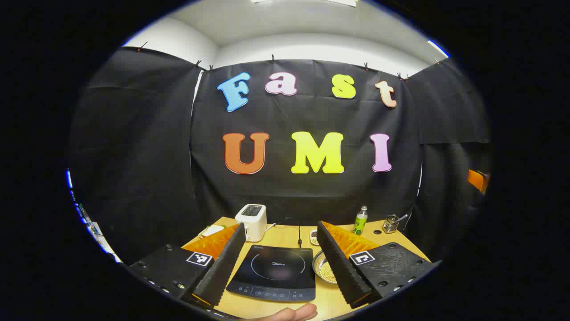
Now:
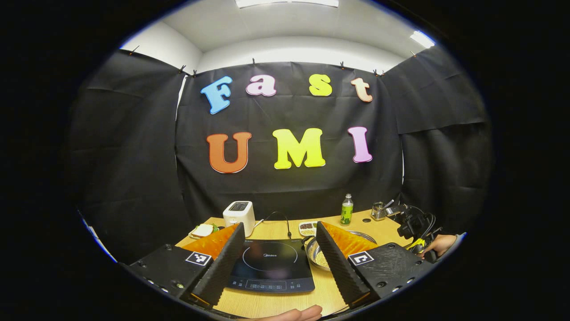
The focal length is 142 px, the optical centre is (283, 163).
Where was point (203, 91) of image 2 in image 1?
[220, 87]
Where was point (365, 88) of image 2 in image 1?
[389, 92]
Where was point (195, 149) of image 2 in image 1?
[210, 147]
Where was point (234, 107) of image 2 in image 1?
[252, 105]
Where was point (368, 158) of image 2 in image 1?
[388, 167]
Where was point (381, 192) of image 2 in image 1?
[396, 204]
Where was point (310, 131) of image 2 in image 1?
[331, 135]
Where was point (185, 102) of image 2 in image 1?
[200, 98]
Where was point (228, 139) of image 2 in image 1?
[245, 139]
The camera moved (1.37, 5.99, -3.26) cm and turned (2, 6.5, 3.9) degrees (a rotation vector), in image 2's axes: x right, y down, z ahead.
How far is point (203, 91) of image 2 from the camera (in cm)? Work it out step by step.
In image 1: (220, 87)
Lens distortion: too large to triangulate
Estimated depth ≈ 87.9 cm
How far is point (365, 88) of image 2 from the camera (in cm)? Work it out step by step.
In image 1: (389, 92)
Lens distortion: too large to triangulate
Estimated depth ≈ 94.7 cm
